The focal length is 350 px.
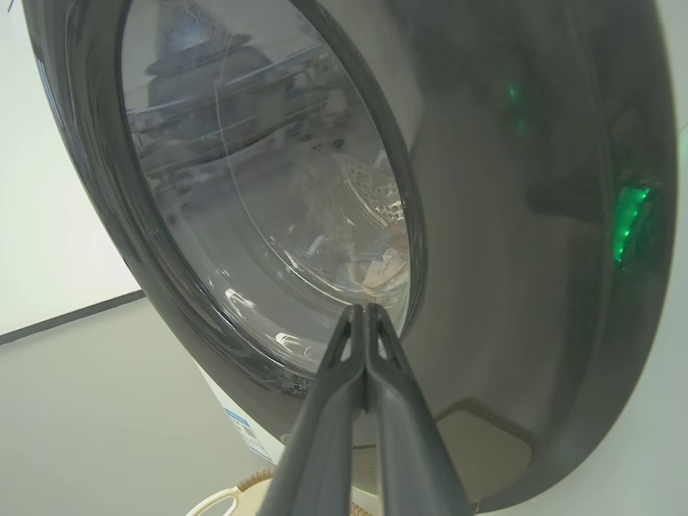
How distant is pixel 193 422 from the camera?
0.728 meters

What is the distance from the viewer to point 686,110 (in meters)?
0.090

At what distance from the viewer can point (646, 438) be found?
0.466 feet

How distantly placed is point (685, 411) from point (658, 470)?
0.039m

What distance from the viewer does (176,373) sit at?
0.883 meters

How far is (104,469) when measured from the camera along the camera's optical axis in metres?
0.672

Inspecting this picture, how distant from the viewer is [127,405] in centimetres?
82.1

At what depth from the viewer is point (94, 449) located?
722 mm

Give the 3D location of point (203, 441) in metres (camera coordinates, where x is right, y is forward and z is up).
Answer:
(-0.270, 0.677, -0.353)

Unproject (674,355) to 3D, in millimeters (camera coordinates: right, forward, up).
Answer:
(119, 121, -35)

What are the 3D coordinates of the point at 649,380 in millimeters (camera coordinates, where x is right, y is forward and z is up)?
(118, 131, -48)

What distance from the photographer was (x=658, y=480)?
148 millimetres

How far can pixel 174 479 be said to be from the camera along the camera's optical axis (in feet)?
2.015

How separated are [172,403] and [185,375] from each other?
0.084 meters

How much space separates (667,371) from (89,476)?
89.3 cm
